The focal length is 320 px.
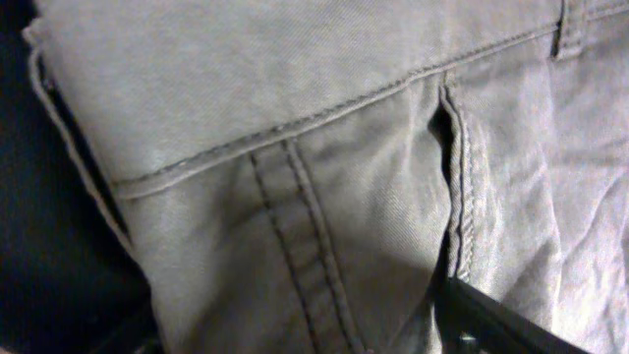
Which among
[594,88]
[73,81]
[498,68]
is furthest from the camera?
[594,88]

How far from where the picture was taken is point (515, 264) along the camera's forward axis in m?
0.102

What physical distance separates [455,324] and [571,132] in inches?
3.37

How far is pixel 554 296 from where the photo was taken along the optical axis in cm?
10.9

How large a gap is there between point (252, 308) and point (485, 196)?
0.072 meters

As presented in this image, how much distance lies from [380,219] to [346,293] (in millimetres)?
17

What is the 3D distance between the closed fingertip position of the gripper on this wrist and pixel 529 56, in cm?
10.0

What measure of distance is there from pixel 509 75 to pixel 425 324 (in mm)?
77

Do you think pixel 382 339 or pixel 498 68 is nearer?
pixel 382 339

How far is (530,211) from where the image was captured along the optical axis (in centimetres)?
10.4

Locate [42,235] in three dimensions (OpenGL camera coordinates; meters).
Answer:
(-0.054, -0.012, -0.064)

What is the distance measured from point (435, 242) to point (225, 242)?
0.170 ft

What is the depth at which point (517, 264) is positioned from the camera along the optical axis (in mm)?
103

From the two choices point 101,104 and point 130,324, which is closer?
point 101,104

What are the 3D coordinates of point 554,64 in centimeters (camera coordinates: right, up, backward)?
(8.2, 3.8, -10.7)

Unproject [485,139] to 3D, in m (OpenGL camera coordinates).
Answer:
(0.050, 0.010, -0.091)

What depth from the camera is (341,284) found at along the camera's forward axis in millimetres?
63

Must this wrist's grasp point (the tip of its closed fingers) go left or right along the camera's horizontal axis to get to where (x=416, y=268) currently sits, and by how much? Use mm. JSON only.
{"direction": "right", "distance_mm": 25}

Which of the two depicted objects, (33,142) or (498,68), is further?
(498,68)

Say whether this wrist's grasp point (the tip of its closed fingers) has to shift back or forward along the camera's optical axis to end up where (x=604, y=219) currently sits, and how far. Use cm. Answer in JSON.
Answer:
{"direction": "forward", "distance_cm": 3.8}

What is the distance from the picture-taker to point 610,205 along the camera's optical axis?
13.3 cm

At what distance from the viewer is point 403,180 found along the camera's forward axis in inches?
2.76

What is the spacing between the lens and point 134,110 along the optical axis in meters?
0.046

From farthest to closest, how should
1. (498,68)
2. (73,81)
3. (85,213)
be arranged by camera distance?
(498,68) → (85,213) → (73,81)

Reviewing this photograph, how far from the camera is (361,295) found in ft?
0.219

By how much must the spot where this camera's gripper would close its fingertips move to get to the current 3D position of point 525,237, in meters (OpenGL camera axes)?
(0.070, 0.015, -0.008)
